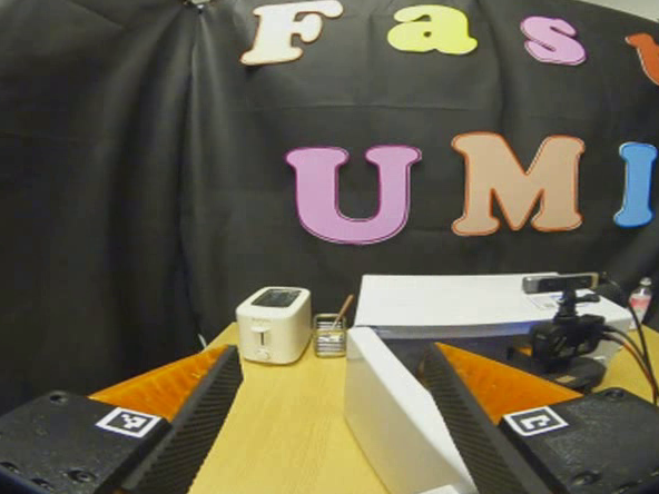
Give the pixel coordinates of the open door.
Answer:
(402, 431)

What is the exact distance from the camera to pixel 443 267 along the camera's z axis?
841 millimetres

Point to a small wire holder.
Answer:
(326, 335)

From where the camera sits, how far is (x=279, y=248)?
882 millimetres

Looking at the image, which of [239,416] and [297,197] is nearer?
[239,416]

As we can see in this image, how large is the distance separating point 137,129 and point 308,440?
814mm

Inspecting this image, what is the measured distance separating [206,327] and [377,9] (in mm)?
1092

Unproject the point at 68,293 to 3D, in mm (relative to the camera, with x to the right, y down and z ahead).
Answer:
(-531, 121, 579)

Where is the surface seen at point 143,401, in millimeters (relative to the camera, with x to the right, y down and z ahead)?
(-59, 57, 92)

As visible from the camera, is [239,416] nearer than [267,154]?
Yes

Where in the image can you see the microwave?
[469,303]

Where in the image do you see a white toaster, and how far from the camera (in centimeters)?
[274,323], 68.9 centimeters

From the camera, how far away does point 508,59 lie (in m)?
0.693

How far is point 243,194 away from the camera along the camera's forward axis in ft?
2.827

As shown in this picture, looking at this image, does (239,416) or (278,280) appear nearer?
(239,416)

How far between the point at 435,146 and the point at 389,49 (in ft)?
0.960

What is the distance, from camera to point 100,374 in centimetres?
65.2

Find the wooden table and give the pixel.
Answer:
(281,443)

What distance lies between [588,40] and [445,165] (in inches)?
25.12

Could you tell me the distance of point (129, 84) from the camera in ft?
2.104

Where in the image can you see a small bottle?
(639,298)

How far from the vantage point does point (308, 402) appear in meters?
0.636

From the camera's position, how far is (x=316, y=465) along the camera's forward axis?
450mm
